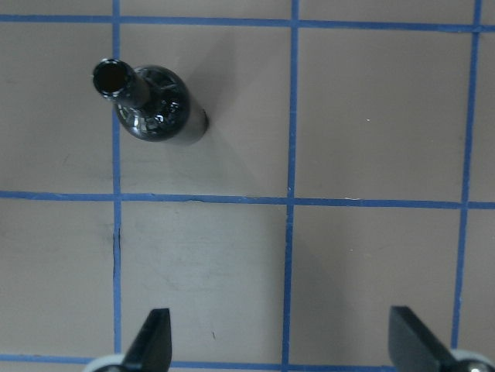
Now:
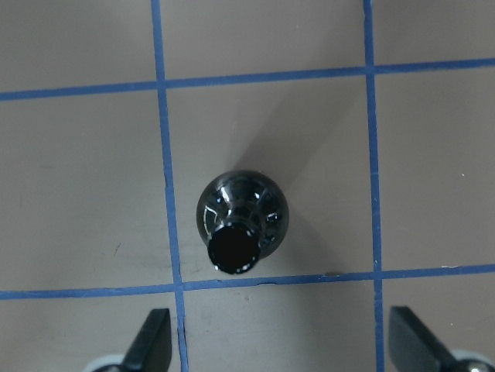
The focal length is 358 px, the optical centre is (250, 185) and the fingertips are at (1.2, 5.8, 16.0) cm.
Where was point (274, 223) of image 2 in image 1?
[174, 111]
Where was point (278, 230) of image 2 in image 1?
[178, 116]
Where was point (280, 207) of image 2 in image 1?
[185, 103]
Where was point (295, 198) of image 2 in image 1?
[224, 127]
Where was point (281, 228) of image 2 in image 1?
[181, 116]
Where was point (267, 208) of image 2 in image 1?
[171, 96]
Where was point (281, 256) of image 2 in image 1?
[208, 176]
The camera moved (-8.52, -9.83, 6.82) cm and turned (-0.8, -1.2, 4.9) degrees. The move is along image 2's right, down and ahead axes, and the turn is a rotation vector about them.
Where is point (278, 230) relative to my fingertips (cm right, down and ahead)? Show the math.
Same point in image 1: (178, 116)
Lens distortion: small
Without the rotation = (178, 116) rotated by (0.8, 1.2, -4.9) degrees = (180, 117)
Disparity in y = 117 − 230 = -113 px
Pixels from centre = 117 − 185 = -68 px
Depth = (focal length × move down − pixels from centre × move ahead) / disparity = (358 × (-9.83) − (-68) × 6.82) / (-113) = (-3519.14 − (-463.76)) / (-113) = -3055.38 / (-113) = 27.0 cm
Right of the camera = (x − centre x) × depth / focal length = (278 − 250) × 27.0 / 358 = 2.1 cm
Down from the camera = (y − centre y) × depth / focal length = (230 − 185) × 27.0 / 358 = 3.4 cm
From the fingertips = (right, down, depth) − fingertips = (2.1, 3.4, 27.0) − (1.2, 5.8, 16.0) = (0.9, -2.4, 11.0) cm
Is that point where the fingertips would close? no
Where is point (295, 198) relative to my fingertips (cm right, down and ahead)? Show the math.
Same point in image 1: (224, 127)
Lens distortion: small
Without the rotation = (224, 127) rotated by (0.8, 1.2, -4.9) degrees = (226, 124)
Disparity in y = 124 − 198 = -74 px
Pixels from centre = 124 − 185 = -61 px
Depth = (focal length × move down − pixels from centre × move ahead) / disparity = (358 × (-9.83) − (-61) × 6.82) / (-74) = (-3519.14 − (-416.02)) / (-74) = -3103.12 / (-74) = 41.9 cm
Right of the camera = (x − centre x) × depth / focal length = (295 − 250) × 41.9 / 358 = 5.3 cm
Down from the camera = (y − centre y) × depth / focal length = (198 − 185) × 41.9 / 358 = 1.5 cm
From the fingertips = (right, down, depth) − fingertips = (5.3, 1.5, 41.9) − (1.2, 5.8, 16.0) = (4.1, -4.3, 25.9) cm
Is that point where the fingertips would close? no
